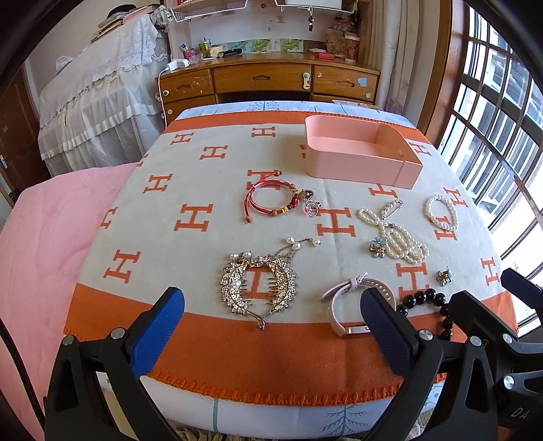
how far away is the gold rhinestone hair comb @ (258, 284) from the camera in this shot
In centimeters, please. 20.0 centimeters.
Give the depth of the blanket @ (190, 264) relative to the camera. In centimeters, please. 21.5 centimeters.
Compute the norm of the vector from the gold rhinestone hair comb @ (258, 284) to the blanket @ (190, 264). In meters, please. 0.079 meters.
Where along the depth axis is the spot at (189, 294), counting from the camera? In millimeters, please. 194 millimeters.
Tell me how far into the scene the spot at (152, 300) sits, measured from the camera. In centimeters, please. 18.9 centimeters.
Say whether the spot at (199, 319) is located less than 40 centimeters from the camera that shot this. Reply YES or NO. YES.
